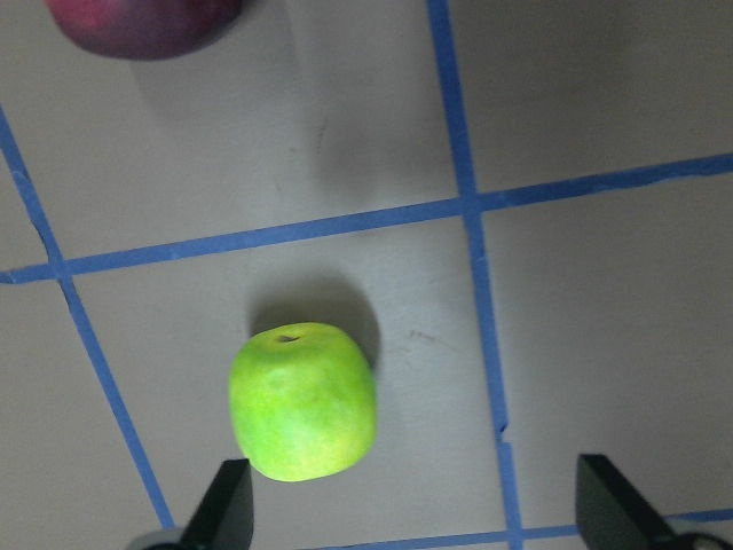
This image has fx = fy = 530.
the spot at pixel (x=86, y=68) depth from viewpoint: 26.7 cm
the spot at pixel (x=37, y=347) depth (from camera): 32.9 cm
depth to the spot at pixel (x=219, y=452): 35.2 cm
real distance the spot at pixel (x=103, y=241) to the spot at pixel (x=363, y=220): 14.8 cm
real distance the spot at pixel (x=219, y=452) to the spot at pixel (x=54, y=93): 23.4 cm
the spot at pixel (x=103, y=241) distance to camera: 30.1 cm
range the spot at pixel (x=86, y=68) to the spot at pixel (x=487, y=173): 21.1 cm
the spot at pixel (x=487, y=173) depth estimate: 27.6 cm
